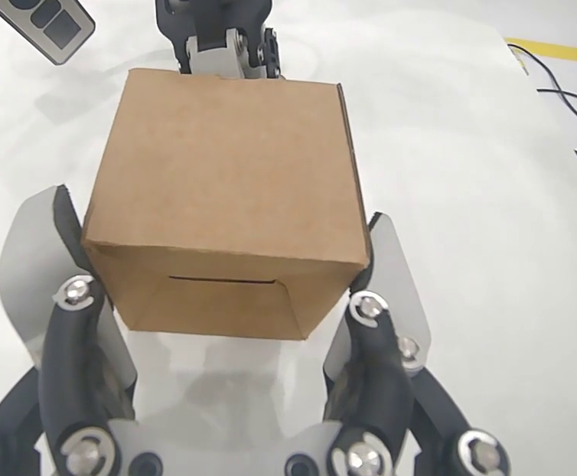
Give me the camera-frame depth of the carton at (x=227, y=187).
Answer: The depth is 0.106 m.
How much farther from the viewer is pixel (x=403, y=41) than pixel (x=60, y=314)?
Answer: By about 0.252 m.
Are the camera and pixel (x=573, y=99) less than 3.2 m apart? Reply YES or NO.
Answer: YES.
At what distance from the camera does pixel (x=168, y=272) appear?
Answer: Roughly 0.106 m from the viewpoint.
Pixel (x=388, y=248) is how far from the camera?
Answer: It's 0.115 m away.
